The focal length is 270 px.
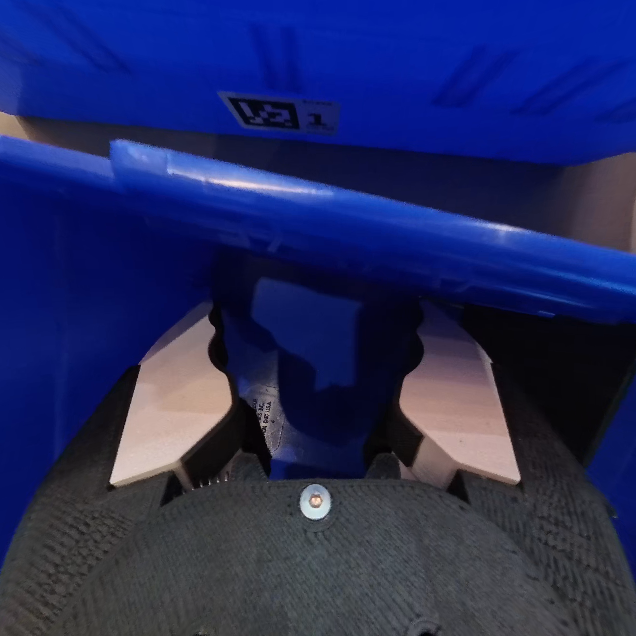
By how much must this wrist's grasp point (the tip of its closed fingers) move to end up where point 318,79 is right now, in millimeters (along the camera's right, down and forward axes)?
(1, -53, -73)

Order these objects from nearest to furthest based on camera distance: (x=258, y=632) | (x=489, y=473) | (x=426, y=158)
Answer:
(x=258, y=632) < (x=489, y=473) < (x=426, y=158)

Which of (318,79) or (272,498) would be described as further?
(318,79)

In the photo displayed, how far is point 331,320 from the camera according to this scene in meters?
0.14

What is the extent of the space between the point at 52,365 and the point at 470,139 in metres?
0.15

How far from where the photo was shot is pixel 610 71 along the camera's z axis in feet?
0.18

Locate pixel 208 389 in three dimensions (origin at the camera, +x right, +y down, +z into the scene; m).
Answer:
(-0.032, 0.021, 0.077)

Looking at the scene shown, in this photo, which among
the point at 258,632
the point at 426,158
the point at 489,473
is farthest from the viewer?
the point at 426,158

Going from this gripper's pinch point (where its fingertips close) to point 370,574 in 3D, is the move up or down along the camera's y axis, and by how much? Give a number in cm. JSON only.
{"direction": "down", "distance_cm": 4.9}

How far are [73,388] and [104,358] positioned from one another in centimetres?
1.1

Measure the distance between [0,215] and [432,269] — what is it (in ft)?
0.27

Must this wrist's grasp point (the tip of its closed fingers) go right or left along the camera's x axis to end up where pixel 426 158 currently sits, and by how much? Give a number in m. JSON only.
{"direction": "right", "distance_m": 0.052}

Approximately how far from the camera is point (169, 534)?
4.5 cm

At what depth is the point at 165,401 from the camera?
73 millimetres

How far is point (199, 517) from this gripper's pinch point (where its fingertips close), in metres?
0.11

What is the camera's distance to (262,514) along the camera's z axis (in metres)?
0.05

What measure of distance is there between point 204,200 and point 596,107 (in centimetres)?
10.4

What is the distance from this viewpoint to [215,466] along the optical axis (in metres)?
0.07

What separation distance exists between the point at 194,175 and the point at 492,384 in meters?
0.09

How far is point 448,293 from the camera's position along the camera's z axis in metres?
0.09

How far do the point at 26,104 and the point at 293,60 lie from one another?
121mm

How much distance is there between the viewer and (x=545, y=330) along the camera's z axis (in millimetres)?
85

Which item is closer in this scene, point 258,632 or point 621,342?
point 258,632

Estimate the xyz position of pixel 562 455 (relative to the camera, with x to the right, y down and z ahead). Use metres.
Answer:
(0.055, 0.031, 0.060)

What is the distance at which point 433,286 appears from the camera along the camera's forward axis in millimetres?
83

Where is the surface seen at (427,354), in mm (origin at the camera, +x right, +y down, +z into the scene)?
(36, 12, 89)

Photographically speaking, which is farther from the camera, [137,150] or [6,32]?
[6,32]
